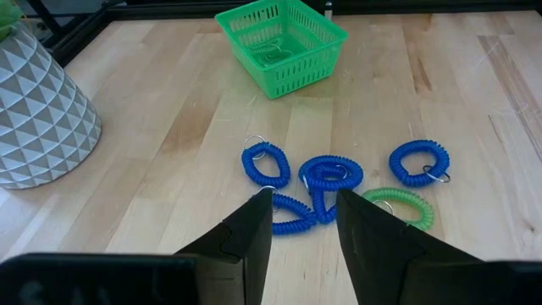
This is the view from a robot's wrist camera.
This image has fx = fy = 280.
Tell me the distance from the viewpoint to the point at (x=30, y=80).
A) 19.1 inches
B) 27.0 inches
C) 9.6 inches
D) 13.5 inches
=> C)
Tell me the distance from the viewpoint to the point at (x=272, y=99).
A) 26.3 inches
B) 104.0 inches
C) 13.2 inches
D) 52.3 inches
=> C)
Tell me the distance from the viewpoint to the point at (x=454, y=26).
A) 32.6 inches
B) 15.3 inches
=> B)
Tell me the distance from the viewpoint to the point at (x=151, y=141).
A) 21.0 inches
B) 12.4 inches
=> B)
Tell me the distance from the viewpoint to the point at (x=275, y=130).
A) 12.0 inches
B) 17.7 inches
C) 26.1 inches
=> A)
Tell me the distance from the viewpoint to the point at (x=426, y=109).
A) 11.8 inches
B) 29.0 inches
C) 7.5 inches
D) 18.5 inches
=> A)
